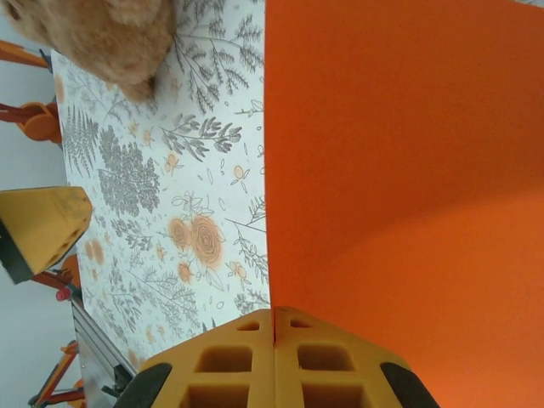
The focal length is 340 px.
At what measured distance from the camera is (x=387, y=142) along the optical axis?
15.0 centimetres

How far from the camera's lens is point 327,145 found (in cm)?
14.7

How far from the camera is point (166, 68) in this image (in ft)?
0.917

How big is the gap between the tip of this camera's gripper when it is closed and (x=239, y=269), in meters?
0.171

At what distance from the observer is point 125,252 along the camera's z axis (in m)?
0.414

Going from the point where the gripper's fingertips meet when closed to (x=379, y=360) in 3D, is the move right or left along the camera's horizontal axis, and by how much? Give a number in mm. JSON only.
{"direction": "right", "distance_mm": 20}

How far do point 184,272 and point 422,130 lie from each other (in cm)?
25.0

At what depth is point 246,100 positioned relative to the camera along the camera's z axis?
0.222m

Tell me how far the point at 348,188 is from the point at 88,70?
0.708 feet

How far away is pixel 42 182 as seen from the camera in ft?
1.865

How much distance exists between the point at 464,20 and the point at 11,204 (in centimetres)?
25.8

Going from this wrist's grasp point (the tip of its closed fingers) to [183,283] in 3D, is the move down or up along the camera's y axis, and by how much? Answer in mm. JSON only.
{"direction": "down", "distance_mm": 44}

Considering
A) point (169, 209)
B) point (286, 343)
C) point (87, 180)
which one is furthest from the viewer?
point (87, 180)

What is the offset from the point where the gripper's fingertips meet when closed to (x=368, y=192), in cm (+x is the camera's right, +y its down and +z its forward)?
(4.3, -3.9, 5.8)

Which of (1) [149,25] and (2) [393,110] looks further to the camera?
(1) [149,25]

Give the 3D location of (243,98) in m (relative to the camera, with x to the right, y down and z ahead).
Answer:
(-0.020, -0.070, 0.224)

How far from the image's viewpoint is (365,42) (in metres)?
0.144

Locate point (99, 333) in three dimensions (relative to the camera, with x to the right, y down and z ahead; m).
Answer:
(-0.291, 0.219, 0.558)

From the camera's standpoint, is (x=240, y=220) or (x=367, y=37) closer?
(x=367, y=37)

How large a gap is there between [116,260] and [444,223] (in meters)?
0.411

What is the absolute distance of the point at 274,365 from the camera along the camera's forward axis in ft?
0.208

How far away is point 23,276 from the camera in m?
0.212

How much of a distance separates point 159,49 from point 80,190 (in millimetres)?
121

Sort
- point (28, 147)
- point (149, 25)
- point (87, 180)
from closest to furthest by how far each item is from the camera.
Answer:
1. point (149, 25)
2. point (87, 180)
3. point (28, 147)

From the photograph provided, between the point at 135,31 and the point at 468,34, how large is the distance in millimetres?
199

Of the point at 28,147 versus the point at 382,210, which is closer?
the point at 382,210

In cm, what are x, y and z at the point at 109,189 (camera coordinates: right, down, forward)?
(-20.3, -1.8, 41.5)
